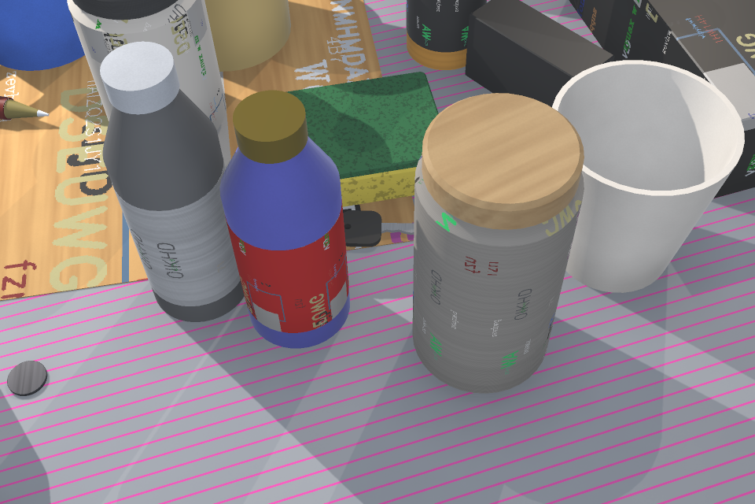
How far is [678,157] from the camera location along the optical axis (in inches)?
18.97

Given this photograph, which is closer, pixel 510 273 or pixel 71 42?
pixel 510 273

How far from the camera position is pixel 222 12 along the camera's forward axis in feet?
1.85

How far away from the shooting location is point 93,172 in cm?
55.1

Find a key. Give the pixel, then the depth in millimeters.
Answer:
(370,227), 517 millimeters

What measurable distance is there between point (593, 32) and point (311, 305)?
297 mm

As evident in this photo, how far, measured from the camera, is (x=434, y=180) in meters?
0.35

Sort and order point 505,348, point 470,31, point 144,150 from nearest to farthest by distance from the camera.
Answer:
point 144,150 < point 505,348 < point 470,31

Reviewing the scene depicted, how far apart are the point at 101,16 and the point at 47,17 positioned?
12.6 cm

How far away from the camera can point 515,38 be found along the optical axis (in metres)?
0.54

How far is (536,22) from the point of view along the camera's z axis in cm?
55.1

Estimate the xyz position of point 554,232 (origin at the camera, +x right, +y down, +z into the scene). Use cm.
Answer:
(6.9, -0.7, 36.0)

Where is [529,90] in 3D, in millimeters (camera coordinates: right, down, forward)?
(92, -97, 556)

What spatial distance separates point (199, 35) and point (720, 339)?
0.32 m

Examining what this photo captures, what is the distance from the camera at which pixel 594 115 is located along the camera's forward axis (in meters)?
0.48

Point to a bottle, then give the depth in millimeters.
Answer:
(285, 224), 397 millimeters

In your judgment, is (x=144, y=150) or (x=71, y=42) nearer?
(x=144, y=150)

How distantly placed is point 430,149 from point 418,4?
0.768ft

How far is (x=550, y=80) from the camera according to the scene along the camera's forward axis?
537mm
